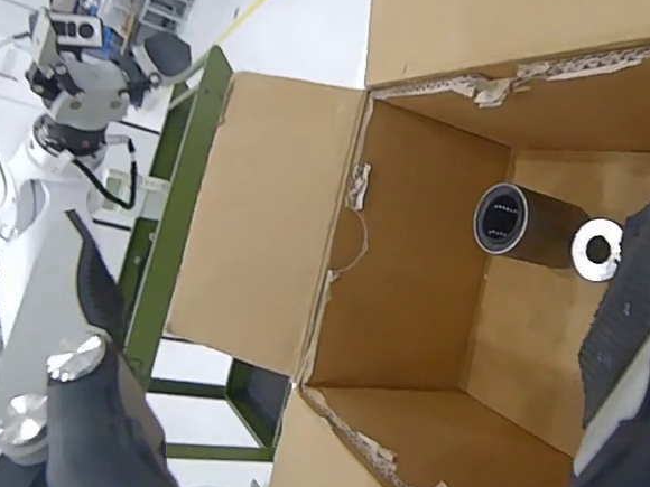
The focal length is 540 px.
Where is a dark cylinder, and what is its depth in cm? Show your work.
Location: (512, 208)
Opposite edges: (517, 259), (539, 192)
Size in pixels = sqrt((539 - 517)^2 + (259 - 192)^2) = 71 px
True size ≈ 4.8 cm
Distance = focal length * true size / size in pixels = 540 * 4.8 / 71 = 36.5 cm
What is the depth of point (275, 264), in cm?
40.9
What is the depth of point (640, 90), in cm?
24.7
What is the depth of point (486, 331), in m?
0.454
